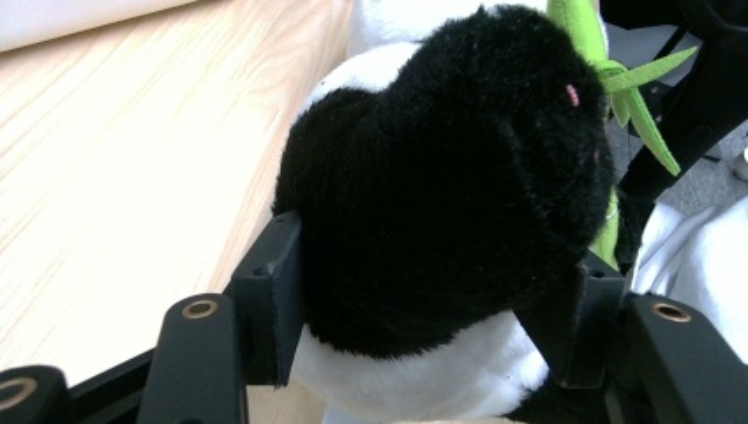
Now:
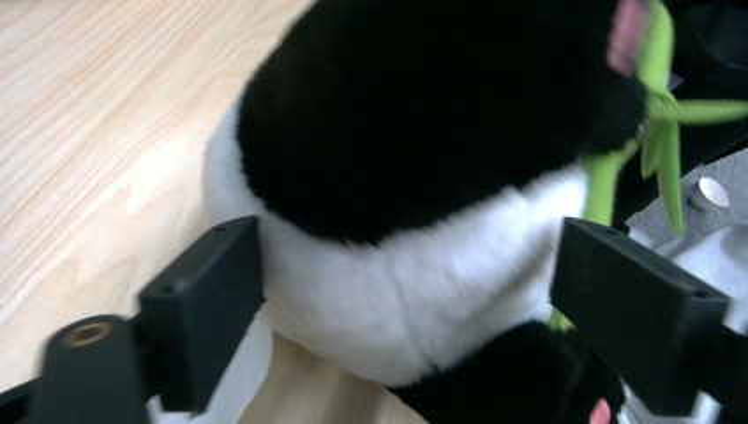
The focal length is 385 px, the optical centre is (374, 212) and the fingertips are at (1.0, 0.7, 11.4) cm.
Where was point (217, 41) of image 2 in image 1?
[239, 64]
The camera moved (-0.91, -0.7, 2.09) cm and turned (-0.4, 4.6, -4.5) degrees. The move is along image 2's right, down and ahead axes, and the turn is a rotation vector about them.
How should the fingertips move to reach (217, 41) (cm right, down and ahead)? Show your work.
In image 1: (239, 64)
Lens distortion: small
Without the rotation = (239, 64) rotated by (0.4, -4.6, 4.5) degrees = (216, 45)
Parallax in y = 45 - 41 = 4 px, too small to triangulate
Depth: about 23.9 cm
Right of the camera = (x - centre x) * depth / focal length = (217 - 374) * 23.9 / 385 = -9.7 cm
Down from the camera = (y - centre y) * depth / focal length = (41 - 212) * 23.9 / 385 = -10.6 cm
From the fingertips = (right, down, depth) - fingertips = (-9.7, -10.6, 23.9) - (1.0, 0.7, 11.4) = (-10.7, -11.3, 12.5) cm
Is that point where the fingertips would close? no
